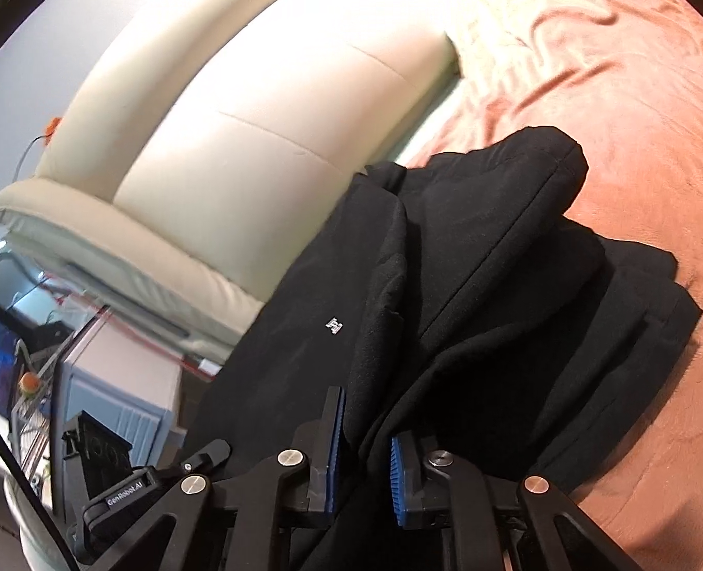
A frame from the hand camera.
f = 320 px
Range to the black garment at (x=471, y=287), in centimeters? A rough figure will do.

Close to 10 cm.

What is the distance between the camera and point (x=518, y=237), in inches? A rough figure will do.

4 in.

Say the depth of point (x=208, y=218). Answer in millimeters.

The depth is 585 mm.

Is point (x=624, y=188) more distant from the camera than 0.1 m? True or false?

true

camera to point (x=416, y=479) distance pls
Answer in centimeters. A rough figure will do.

It's 7 cm away.

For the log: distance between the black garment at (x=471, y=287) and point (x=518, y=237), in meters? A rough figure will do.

They're about 0.02 m apart.

